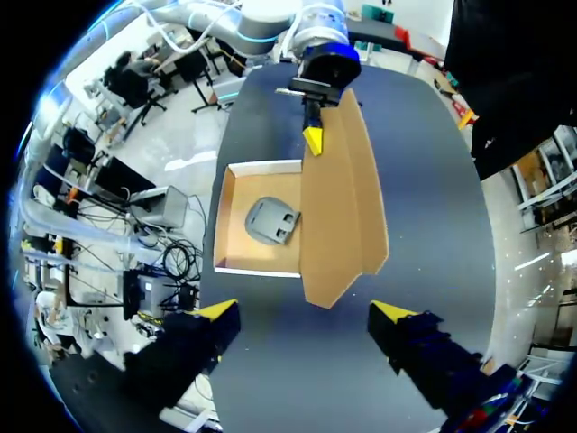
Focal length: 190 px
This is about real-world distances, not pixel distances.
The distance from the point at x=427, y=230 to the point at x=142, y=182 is 1.75 m.
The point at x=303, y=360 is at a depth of 0.28 m.
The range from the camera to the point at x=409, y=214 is 0.33 m.
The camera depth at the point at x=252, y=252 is 0.33 m.
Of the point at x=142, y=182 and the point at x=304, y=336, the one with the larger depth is the point at x=142, y=182.
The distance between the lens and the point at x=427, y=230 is 0.32 m.
